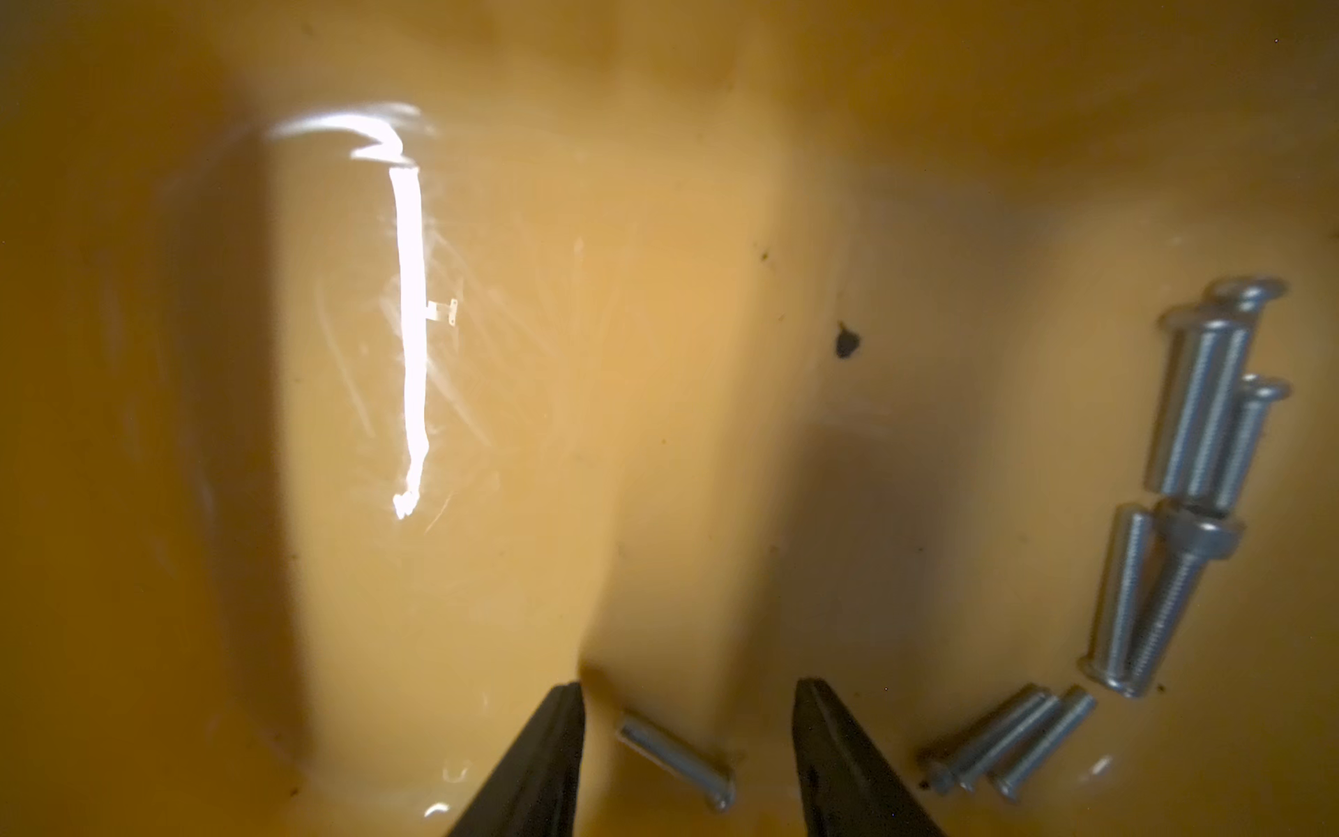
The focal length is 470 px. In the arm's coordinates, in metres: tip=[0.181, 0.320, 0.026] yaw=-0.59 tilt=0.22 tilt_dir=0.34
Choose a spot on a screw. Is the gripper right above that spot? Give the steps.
Screw: at (1006, 780)
Where the gripper would land: (674, 668)
Offset right in the picture ≈ 0.079 m
Offset up in the picture ≈ -0.029 m
Picture right, in the arm's axes = (cos(yaw), sin(yaw)) = (cos(-0.59), sin(-0.59)) = (0.831, -0.556)
Picture up, in the arm's axes = (-sin(yaw), cos(yaw)) = (0.556, 0.831)
Move = offset right × picture right + offset up × picture up = 0.079 × (0.831, -0.556) + (-0.029) × (0.556, 0.831) = (0.050, -0.068) m
Goal = tip + move = (0.181, 0.320) + (0.050, -0.068) = (0.231, 0.252) m
Length of the move = √(0.050² + (-0.068)²) = 0.084 m
Lined up (within 0.02 m)? 0.084 ≥ 0.02, so no
